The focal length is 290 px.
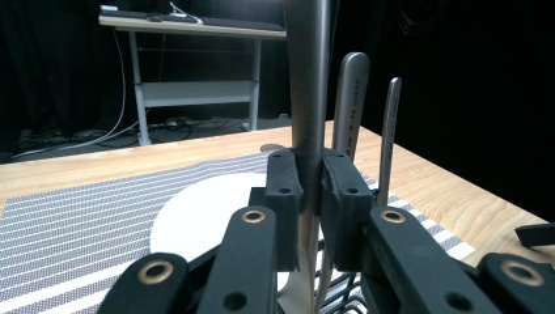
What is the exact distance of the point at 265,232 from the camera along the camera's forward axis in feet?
0.216

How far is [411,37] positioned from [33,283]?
1466mm

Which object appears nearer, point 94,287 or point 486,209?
point 94,287

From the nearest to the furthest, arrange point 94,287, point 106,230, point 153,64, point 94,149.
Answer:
point 94,287 < point 106,230 < point 94,149 < point 153,64

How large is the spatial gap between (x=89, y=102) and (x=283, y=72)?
1.343m

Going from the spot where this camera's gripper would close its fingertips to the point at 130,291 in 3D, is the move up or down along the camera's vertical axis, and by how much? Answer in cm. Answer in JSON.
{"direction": "down", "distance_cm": 1.7}

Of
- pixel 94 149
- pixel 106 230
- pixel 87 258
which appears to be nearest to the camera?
pixel 87 258

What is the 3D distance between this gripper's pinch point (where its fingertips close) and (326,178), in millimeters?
22

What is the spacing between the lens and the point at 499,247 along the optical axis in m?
0.336

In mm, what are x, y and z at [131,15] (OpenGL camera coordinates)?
(-691, 673, -1330)

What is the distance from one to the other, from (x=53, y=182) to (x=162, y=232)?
19.1cm

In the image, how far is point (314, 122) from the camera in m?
0.093

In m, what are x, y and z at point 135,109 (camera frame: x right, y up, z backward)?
(-0.917, 0.311, -1.820)

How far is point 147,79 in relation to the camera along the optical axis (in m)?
1.766

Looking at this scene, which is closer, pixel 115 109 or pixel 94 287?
pixel 94 287

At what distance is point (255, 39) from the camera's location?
1.783 m

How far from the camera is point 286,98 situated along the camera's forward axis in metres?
2.368

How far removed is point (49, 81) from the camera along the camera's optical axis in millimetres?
1587

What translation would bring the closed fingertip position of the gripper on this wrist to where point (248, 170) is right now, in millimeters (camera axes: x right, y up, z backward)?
(-54, -12, -313)

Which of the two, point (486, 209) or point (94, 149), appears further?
point (94, 149)

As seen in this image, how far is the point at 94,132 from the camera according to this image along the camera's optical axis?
1792 mm

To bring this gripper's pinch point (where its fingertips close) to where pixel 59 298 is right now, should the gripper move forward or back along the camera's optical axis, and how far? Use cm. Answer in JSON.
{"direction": "forward", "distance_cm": 11.2}

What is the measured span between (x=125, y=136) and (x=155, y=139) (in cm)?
19.1

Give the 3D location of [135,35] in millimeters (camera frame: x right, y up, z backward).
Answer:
(-736, 628, -1458)

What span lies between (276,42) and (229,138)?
1.787m

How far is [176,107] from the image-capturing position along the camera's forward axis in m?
2.048

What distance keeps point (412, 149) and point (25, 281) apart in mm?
1360
